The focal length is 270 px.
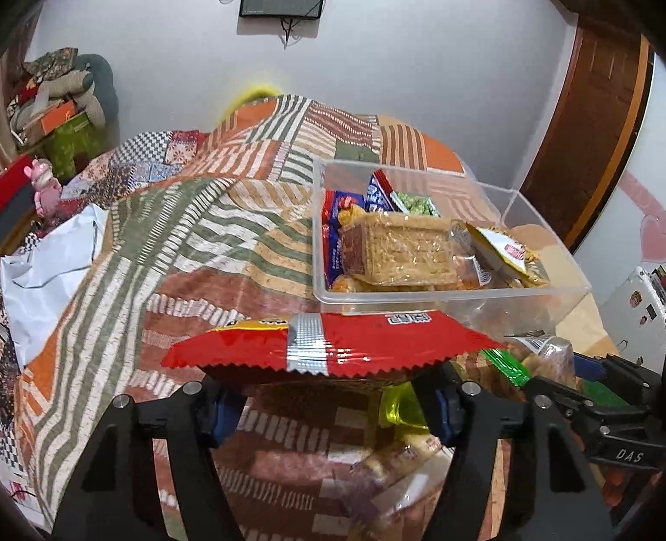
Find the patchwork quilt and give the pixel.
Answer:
[182, 248]

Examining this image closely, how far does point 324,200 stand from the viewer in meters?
0.216

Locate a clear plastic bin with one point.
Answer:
[453, 293]

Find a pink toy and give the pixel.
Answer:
[46,192]

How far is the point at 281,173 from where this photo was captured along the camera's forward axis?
0.414 m

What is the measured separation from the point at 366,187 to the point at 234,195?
14.6 cm

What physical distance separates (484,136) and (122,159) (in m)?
2.067

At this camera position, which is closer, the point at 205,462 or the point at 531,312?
the point at 205,462

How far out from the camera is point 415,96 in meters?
1.251

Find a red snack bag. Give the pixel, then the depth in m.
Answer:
(333,345), 0.072 m

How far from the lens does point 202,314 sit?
180 millimetres

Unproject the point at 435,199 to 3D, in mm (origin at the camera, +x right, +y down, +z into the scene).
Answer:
(108, -74, 258)

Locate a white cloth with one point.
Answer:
(48, 270)

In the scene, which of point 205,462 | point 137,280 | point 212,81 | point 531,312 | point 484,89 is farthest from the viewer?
point 484,89

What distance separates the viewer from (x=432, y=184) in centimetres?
24.7

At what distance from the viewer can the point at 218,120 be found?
1173mm

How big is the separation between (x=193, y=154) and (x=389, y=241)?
2.737 feet

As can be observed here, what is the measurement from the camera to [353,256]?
15.7 cm

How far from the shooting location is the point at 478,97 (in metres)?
1.250

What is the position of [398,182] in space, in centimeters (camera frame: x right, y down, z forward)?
(6.3, -8.6, 24.3)

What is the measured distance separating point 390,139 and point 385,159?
82 millimetres

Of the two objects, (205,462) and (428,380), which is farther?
(428,380)
